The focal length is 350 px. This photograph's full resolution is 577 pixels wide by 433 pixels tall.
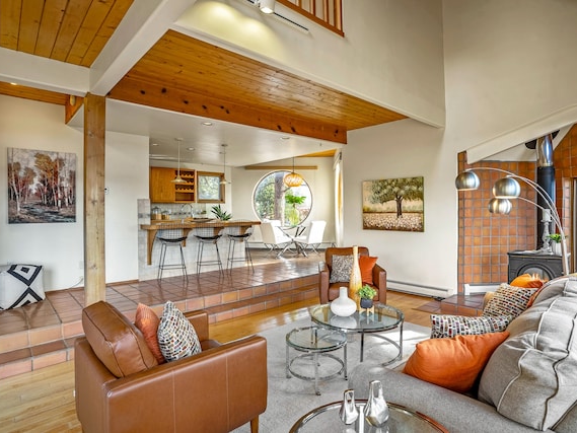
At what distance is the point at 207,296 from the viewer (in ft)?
15.3

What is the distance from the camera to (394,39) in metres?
4.30

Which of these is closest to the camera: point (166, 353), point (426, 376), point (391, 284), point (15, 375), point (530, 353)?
point (530, 353)

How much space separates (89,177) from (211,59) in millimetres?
1654

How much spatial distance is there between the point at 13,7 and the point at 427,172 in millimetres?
5054

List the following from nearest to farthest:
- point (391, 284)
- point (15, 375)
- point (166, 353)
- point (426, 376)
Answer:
point (426, 376) < point (166, 353) < point (15, 375) < point (391, 284)

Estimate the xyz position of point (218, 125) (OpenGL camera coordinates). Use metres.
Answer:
(-1.00, 1.31, -5.01)

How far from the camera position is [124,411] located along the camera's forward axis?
1.56 m

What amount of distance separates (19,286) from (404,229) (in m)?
5.32

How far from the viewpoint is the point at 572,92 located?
3.98 metres

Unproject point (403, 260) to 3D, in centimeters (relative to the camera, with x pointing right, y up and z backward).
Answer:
(189, -72, -569)

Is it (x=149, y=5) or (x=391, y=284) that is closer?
(x=149, y=5)

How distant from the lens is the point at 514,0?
14.9 feet

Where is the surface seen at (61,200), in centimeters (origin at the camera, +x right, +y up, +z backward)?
(-319, 23, -499)

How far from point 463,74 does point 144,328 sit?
5.26 meters

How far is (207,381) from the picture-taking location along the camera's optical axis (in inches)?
71.5

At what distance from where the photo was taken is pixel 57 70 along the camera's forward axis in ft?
10.9

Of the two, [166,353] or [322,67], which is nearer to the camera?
[166,353]

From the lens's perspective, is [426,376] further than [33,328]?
No

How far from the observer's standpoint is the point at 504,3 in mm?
4640

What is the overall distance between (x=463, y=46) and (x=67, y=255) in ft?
21.2

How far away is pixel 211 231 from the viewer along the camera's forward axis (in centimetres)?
656

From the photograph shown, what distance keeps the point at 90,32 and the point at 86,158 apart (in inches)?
46.5
